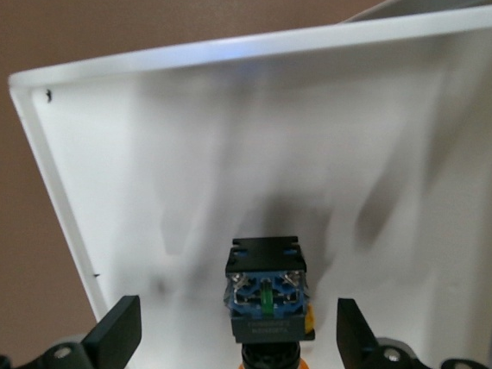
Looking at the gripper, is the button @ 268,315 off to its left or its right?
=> right
